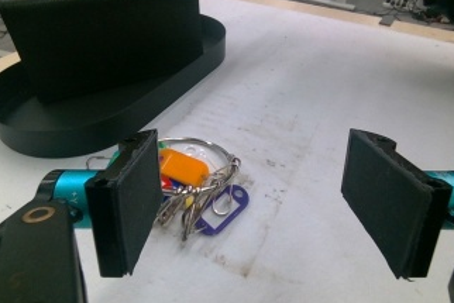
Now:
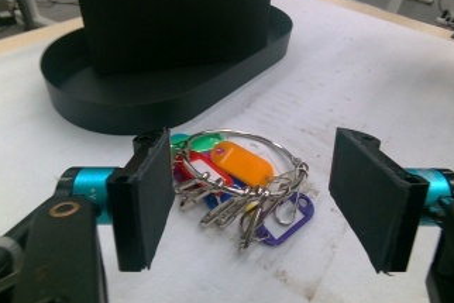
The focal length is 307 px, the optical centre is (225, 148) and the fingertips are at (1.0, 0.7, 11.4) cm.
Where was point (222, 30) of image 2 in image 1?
[158, 45]
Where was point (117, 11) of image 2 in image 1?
[53, 43]
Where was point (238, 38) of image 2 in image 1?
[175, 51]
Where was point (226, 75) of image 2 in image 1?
[165, 87]
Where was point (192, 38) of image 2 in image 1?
[131, 57]
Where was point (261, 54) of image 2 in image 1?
[198, 62]
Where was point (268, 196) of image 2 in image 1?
[199, 192]
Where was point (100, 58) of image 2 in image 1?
[44, 88]
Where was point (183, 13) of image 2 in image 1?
[118, 35]
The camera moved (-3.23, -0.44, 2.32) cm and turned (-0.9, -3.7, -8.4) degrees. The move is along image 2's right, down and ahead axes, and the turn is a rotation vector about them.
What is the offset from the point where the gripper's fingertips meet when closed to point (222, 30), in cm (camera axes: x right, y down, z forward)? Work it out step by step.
Match in image 1: (158, 45)
Lens distortion: small
Without the rotation = (158, 45) rotated by (0.9, 3.7, 8.4) degrees = (194, 33)
Parallax in x = 194 − 222 = -28 px
Pixels from centre = 194 − 225 = -31 px
Depth = (focal length × move right − pixels from centre × move ahead) ÷ parallax = (307 × (-3.23) − (-31) × 2.32) ÷ (-28) = (-991.61 − (-71.92)) ÷ (-28) = -919.69 ÷ (-28) = 32.8 cm
Right of the camera = (x − centre x) × depth ÷ focal length = (222 − 225) × 32.8 ÷ 307 = -0.3 cm
Down from the camera = (y − centre y) × depth ÷ focal length = (30 − 148) × 32.8 ÷ 307 = -12.6 cm
Offset = (right, down, depth) − fingertips = (-0.3, -12.6, 32.8) − (1.0, 0.7, 11.4) = (-1.3, -13.3, 21.4) cm
Between the fingers? no
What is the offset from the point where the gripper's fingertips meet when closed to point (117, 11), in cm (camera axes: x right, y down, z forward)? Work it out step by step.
Match in image 1: (53, 43)
Lens distortion: small
Without the rotation = (53, 43) rotated by (0.9, 3.7, 8.4) degrees = (94, 19)
Parallax in x = 94 − 117 = -23 px
Pixels from centre = 94 − 225 = -131 px
Depth = (focal length × move right − pixels from centre × move ahead) ÷ parallax = (307 × (-3.23) − (-131) × 2.32) ÷ (-23) = (-991.61 − (-303.92)) ÷ (-23) = -687.69 ÷ (-23) = 29.9 cm
Right of the camera = (x − centre x) × depth ÷ focal length = (117 − 225) × 29.9 ÷ 307 = -10.5 cm
Down from the camera = (y − centre y) × depth ÷ focal length = (11 − 148) × 29.9 ÷ 307 = -13.3 cm
Offset = (right, down, depth) − fingertips = (-10.5, -13.3, 29.9) − (1.0, 0.7, 11.4) = (-11.5, -14.0, 18.5) cm
Between the fingers? no
